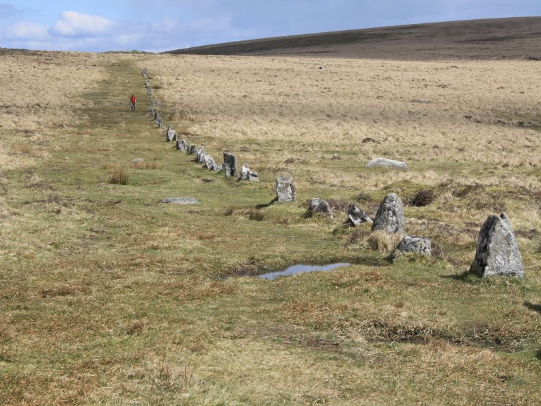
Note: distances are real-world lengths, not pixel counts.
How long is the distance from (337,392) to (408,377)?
1.41m

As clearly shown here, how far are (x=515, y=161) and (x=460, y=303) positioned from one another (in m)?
32.6

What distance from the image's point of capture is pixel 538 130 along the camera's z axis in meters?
59.6

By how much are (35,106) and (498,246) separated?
5833cm

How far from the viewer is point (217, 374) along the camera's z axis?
989cm

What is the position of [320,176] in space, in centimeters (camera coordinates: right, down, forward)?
(295, -155, 3605)

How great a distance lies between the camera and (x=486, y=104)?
241ft

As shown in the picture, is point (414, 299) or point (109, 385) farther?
point (414, 299)

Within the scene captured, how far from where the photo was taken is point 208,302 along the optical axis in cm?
1404

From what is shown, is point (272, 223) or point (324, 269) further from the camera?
point (272, 223)

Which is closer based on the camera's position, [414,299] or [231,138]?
[414,299]

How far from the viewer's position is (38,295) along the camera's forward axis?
44.8 feet

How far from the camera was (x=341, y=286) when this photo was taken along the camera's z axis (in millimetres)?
15197

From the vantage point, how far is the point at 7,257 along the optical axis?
16524 millimetres

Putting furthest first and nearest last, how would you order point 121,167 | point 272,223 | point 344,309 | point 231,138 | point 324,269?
point 231,138 → point 121,167 → point 272,223 → point 324,269 → point 344,309

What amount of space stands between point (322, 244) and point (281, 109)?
5070cm

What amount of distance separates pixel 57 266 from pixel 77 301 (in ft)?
10.1

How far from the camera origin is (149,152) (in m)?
42.9

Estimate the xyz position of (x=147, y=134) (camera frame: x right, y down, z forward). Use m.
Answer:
(-10.21, -5.69, 50.82)

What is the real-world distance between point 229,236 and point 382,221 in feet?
17.2

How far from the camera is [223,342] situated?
1134cm

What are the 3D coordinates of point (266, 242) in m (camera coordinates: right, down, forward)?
(-0.15, 1.33, 20.44)

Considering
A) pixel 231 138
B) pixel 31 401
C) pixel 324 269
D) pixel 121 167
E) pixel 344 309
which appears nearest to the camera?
pixel 31 401
